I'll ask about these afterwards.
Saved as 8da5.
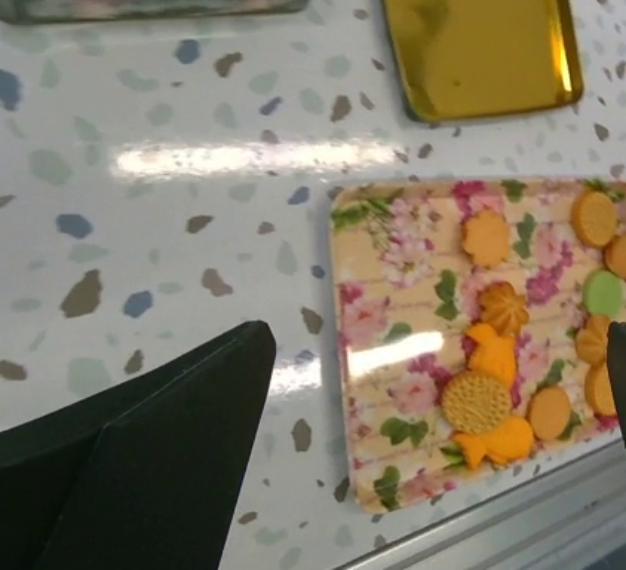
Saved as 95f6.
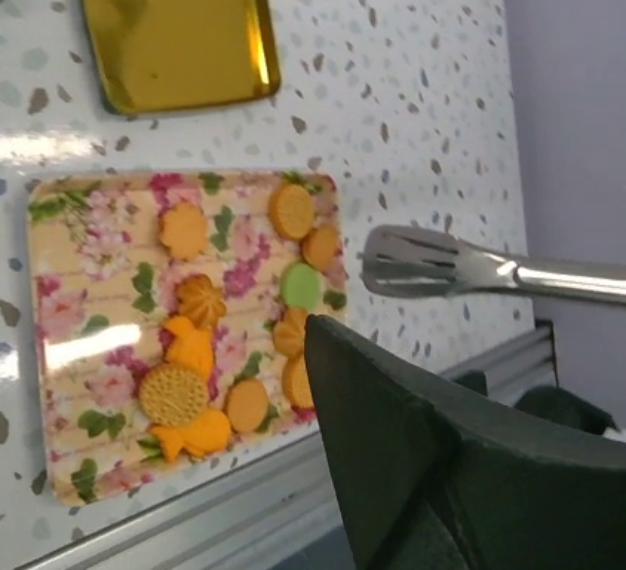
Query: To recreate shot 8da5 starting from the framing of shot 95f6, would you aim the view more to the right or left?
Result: left
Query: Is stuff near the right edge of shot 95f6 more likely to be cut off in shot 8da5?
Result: yes
